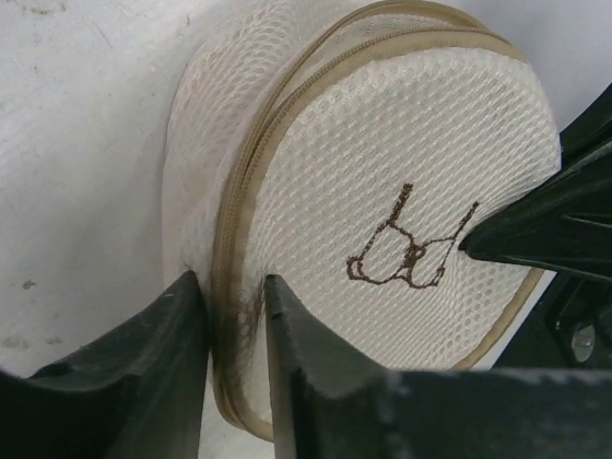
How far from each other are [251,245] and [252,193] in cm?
1.5

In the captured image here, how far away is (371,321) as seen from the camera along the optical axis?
0.18 metres

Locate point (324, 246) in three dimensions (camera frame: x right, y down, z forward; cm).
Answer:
(0.5, 0.5, 15.1)

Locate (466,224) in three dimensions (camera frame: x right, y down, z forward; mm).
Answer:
(60, -2, 186)

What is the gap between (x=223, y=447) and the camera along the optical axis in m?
0.21

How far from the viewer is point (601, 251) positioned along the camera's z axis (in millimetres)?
203

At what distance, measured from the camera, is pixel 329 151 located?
136mm

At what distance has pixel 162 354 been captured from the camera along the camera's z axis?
0.08 meters

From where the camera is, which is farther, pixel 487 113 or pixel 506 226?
pixel 506 226

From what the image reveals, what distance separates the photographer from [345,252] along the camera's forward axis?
0.517 ft

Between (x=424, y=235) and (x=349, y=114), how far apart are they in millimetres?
62

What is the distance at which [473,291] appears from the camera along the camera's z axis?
207mm

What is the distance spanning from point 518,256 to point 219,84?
137mm

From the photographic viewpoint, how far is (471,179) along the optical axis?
0.17m

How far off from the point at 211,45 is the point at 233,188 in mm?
90

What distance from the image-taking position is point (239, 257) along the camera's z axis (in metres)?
0.13

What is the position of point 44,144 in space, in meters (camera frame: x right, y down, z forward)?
(-0.093, -0.030, 0.158)

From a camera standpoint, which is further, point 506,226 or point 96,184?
point 506,226

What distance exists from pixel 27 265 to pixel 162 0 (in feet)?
0.37

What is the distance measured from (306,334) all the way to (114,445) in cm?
4.5

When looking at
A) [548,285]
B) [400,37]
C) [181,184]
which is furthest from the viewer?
[548,285]

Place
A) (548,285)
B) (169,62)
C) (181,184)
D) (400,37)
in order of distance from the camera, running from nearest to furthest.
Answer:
(400,37)
(181,184)
(169,62)
(548,285)
